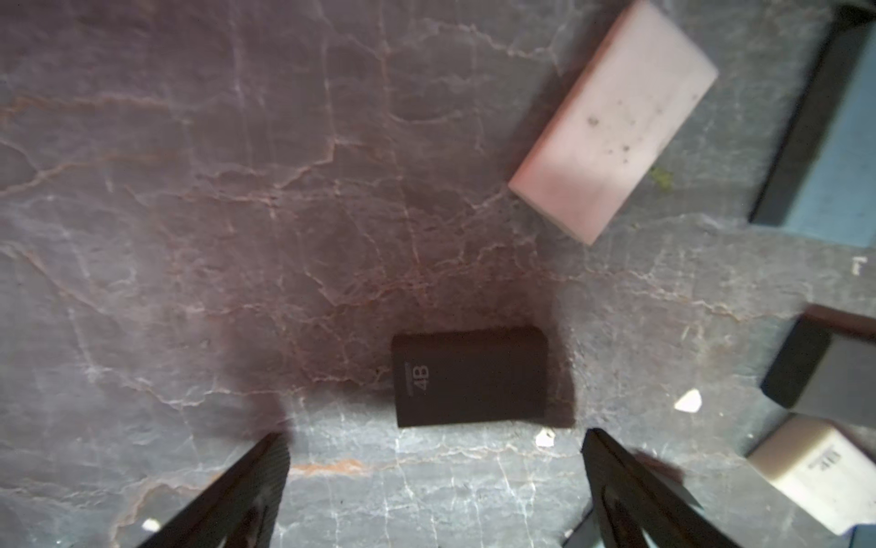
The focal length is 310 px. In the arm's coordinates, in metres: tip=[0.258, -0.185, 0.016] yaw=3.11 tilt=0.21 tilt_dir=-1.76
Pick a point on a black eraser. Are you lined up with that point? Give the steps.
Black eraser: pixel (468, 378)
Spot straight below the gripper: (434, 428)
Error right in the image ≈ 0.009 m
Error up in the image ≈ 0.024 m
Image right, in the arm's axes = (cos(yaw), sin(yaw)) = (cos(3.11), sin(3.11)) = (-1.000, 0.032)
Image up, in the arm's axes = (-sin(yaw), cos(yaw)) = (-0.032, -1.000)
Move = error right × image right + error up × image up = 0.009 × (-1.000, 0.032) + 0.024 × (-0.032, -1.000) = (-0.010, -0.024) m
Target = tip + move = (0.258, -0.185) + (-0.010, -0.024) = (0.248, -0.209) m
Length of the move = √((-0.010)² + (-0.024)²) = 0.026 m
Lined up (within 0.02 m)? 0.026 ≥ 0.02, so no
